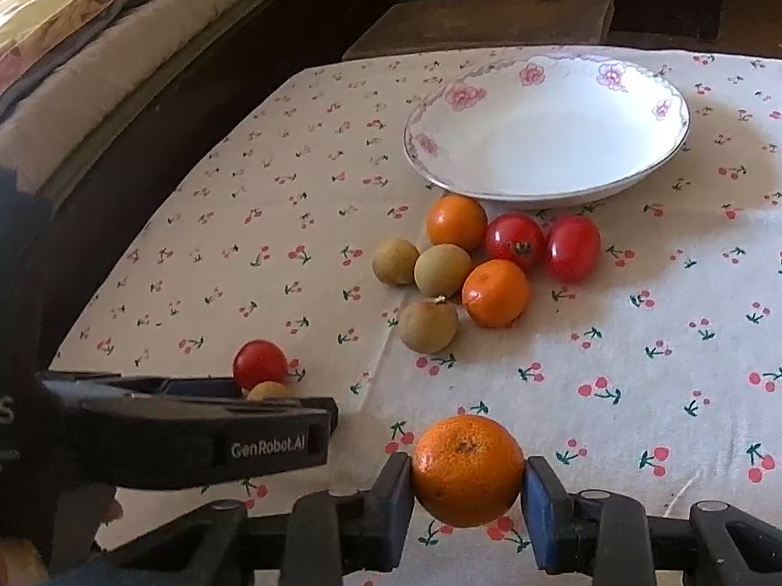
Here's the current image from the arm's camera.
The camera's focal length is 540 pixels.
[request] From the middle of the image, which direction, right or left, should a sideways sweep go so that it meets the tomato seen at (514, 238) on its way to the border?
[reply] right
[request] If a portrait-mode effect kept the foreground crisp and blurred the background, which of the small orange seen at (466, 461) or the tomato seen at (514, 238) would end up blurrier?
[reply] the tomato
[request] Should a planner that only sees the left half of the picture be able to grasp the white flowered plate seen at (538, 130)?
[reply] no
